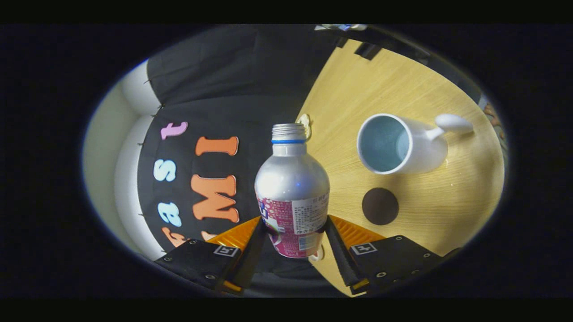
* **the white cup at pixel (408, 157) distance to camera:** 7.3 cm
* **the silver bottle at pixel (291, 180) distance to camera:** 9.7 cm
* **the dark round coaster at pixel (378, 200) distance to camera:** 17.6 cm
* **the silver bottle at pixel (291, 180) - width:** 5.6 cm
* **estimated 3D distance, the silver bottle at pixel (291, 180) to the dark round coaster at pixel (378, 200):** 15.5 cm
